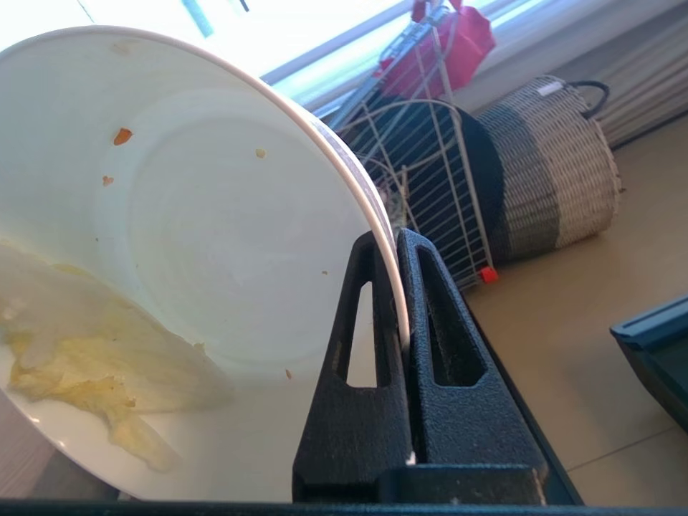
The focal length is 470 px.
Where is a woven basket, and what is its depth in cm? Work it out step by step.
Location: (563, 187)
Edges: (536, 78), (558, 248)
Span in pixels = sqrt((558 - 536)**2 + (248 - 78)**2) = 171 px
True span ~ 41.0 cm
Distance from the camera = focal length * true span / span in pixels = 470 * 41.0 / 171 = 112.7 cm
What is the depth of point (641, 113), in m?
1.34
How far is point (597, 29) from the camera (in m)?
1.30
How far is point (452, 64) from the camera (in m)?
0.93
